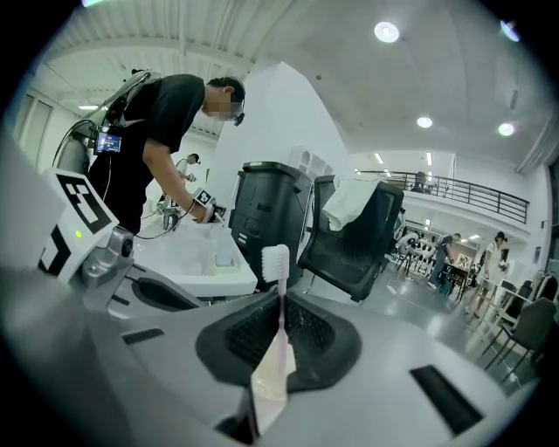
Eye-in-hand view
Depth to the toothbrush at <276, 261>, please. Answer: Looks like 4.1 in.
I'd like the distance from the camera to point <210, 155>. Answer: Its depth is about 136.6 in.
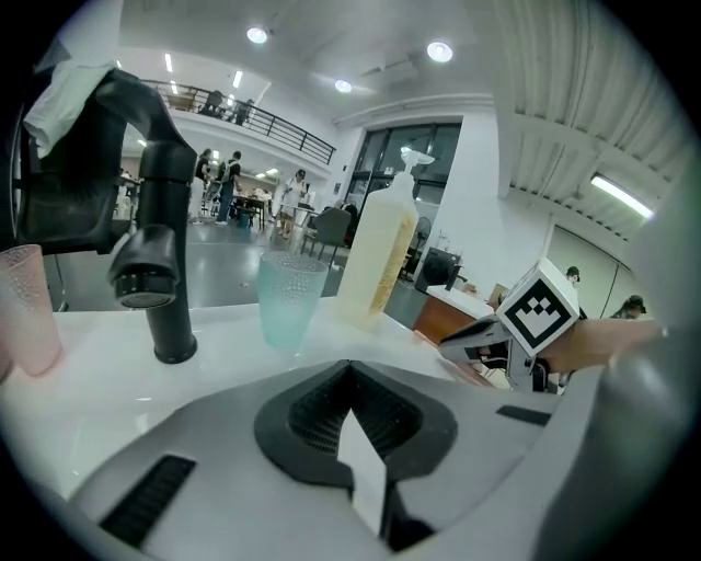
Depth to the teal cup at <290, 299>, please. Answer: Looks like 6.3 in.
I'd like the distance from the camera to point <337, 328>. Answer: Its depth is about 9.9 in.
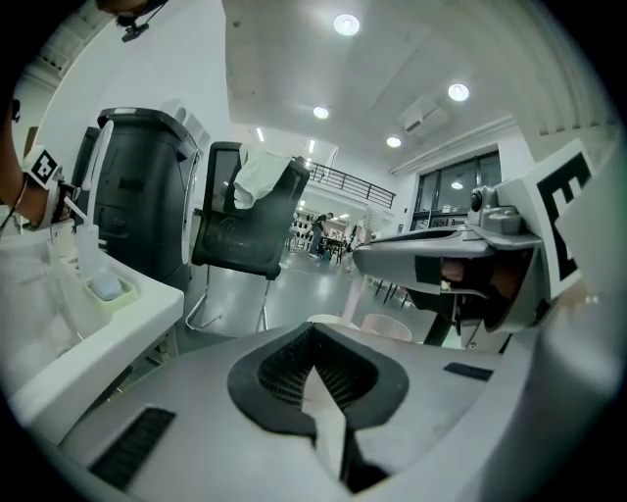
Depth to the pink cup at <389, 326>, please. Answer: Looks like 8.8 in.
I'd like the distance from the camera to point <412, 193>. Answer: Its depth is about 200.2 in.
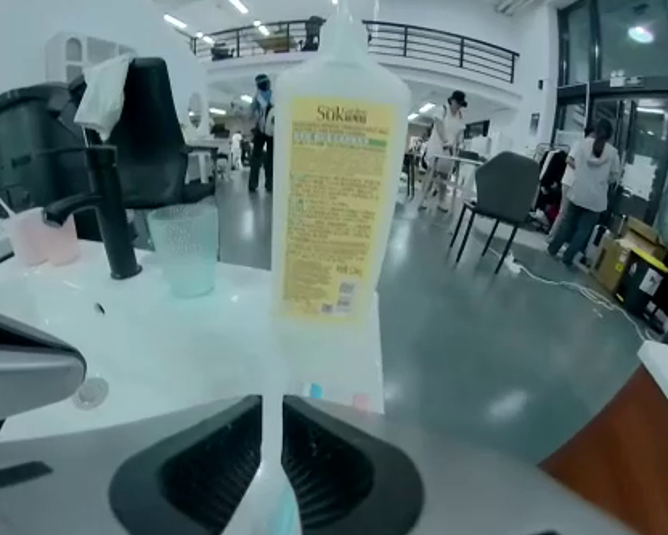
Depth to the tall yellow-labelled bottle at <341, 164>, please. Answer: Looks like 6.5 in.
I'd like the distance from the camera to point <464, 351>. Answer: Its depth is about 42.3 in.
